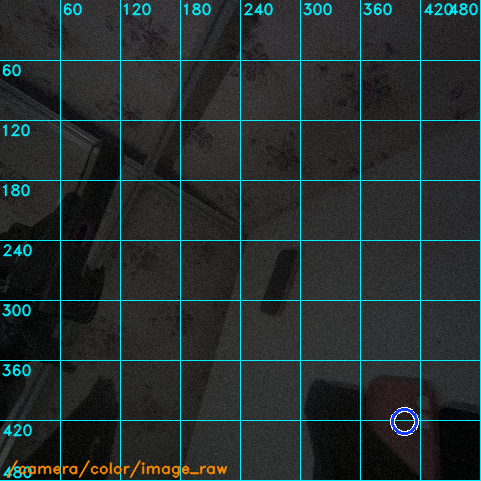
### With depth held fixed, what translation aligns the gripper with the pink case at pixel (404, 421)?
right 0.221 m; down 0.222 m

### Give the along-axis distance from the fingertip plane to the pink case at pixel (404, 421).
roughly 0.122 m

